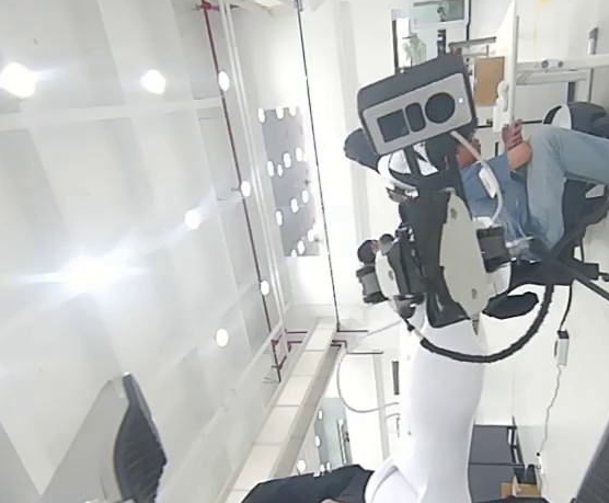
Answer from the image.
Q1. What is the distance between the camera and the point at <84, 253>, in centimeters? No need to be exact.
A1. 465

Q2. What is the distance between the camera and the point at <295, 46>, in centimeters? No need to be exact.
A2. 716

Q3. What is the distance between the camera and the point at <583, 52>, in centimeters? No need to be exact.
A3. 313

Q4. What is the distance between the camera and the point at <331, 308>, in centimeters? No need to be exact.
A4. 710

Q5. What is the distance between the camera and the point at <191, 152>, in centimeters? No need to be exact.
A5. 607

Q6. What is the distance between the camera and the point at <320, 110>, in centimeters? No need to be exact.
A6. 711

